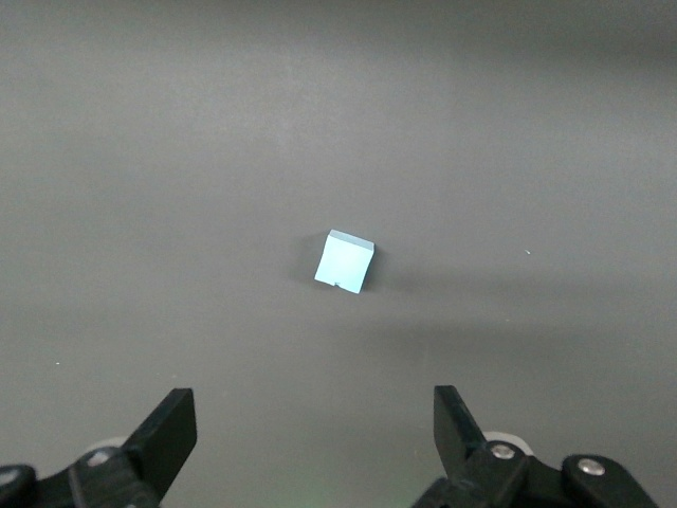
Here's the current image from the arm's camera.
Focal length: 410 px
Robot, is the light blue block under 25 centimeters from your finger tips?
No.

